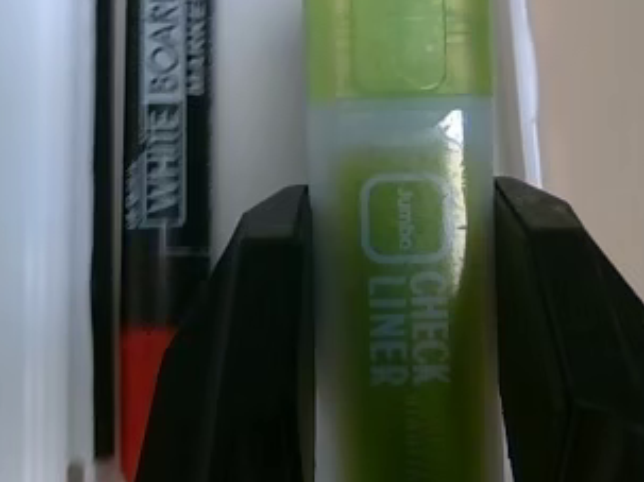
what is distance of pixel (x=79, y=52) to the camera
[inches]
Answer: 6.6
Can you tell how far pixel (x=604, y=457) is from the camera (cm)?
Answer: 7.6
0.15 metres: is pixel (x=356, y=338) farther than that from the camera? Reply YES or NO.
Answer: NO
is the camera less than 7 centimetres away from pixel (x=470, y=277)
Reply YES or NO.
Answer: NO
